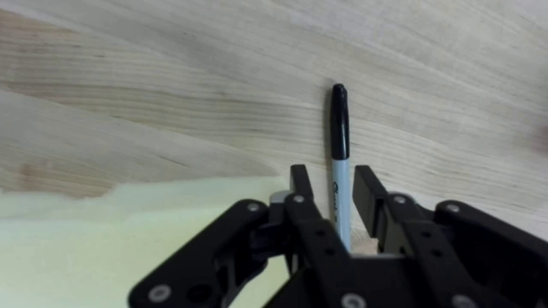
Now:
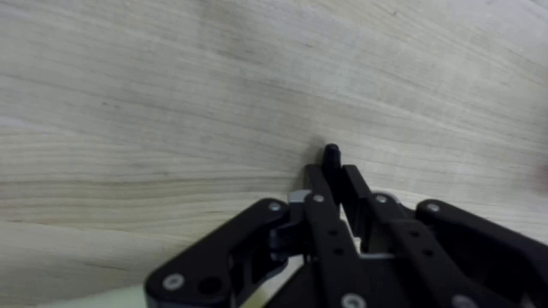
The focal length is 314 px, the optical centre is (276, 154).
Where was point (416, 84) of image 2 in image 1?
[433, 40]
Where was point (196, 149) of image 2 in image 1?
[247, 77]
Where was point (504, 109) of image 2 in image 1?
[512, 71]
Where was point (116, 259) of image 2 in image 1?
[181, 156]
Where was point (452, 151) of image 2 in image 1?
[459, 103]
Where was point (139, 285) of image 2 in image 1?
[196, 179]
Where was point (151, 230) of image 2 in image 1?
[208, 137]
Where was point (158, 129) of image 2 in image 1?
[221, 58]
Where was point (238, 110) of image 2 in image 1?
[282, 48]
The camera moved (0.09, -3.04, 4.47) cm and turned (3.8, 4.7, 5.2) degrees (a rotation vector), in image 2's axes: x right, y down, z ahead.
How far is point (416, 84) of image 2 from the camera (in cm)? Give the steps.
Match in image 1: (433, 40)
Lens distortion: small
Without the rotation = (433, 40) rotated by (-3.8, -4.7, -5.2) degrees = (390, 55)
Shift in y = 55 - 84 = -29 px
Pixels from centre = 55 - 154 = -99 px
Depth = (focal length × move down - pixels from centre × move ahead) / shift = (314 × (-3.04) - (-99) × 4.47) / (-29) = (-954.56 - (-442.53)) / (-29) = -512.03 / (-29) = 17.7 cm
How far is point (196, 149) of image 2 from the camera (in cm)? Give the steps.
Match in image 1: (247, 77)
Lens distortion: small
Without the rotation = (247, 77) rotated by (-3.8, -4.7, -5.2) degrees = (215, 102)
Shift in y = 102 - 149 = -47 px
Pixels from centre = 102 - 154 = -52 px
Depth = (focal length × move down - pixels from centre × move ahead) / shift = (314 × (-3.04) - (-52) × 4.47) / (-47) = (-954.56 - (-232.44)) / (-47) = -722.12 / (-47) = 15.4 cm
